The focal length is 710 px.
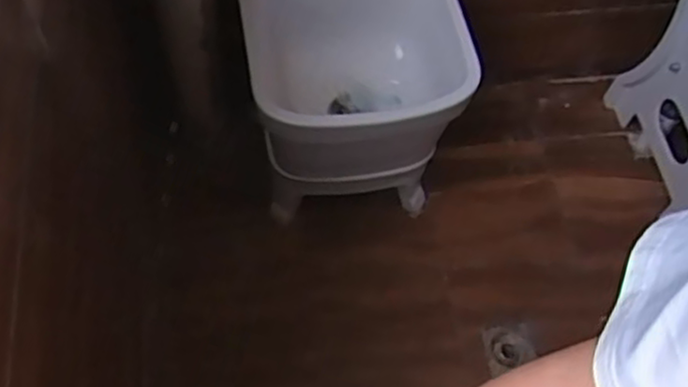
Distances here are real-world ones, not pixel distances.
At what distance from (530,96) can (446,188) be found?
1.263 ft

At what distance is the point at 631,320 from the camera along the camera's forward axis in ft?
1.375

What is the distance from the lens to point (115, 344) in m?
1.361

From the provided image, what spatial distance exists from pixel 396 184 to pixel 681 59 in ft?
2.302

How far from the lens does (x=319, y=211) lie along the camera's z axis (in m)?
1.617

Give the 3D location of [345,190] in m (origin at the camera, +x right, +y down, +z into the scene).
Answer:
(0.002, -0.007, 1.518)

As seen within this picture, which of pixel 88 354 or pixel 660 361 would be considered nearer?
pixel 660 361

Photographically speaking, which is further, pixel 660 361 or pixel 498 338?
pixel 498 338

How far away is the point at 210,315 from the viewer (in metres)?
1.471

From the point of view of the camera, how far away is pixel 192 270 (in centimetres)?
148.0

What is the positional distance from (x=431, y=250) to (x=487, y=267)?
0.134m

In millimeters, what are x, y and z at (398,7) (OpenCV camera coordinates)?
(112, -384, 1455)

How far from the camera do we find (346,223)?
5.381 ft

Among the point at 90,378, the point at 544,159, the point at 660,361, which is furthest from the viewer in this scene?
the point at 544,159

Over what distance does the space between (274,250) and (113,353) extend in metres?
0.403

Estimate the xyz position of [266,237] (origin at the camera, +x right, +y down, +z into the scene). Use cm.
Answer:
(-17.2, 9.6, 157.6)

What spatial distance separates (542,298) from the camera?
166.3cm

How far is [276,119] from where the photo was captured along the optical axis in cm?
118.5

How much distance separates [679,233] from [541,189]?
1.368 meters

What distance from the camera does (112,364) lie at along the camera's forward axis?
1.346 m

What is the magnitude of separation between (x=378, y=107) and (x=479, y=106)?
0.460 m

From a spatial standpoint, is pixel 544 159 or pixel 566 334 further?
pixel 544 159

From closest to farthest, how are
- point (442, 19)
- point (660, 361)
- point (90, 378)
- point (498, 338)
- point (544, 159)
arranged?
point (660, 361) < point (90, 378) < point (442, 19) < point (498, 338) < point (544, 159)
